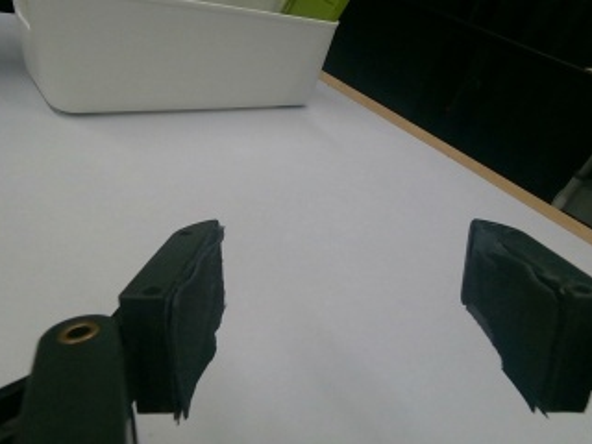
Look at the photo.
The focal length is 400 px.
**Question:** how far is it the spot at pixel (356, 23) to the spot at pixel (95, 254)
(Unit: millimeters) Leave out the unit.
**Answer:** 1644

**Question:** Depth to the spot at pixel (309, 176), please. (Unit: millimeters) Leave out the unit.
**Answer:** 336

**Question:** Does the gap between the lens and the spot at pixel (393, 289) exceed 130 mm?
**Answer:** yep

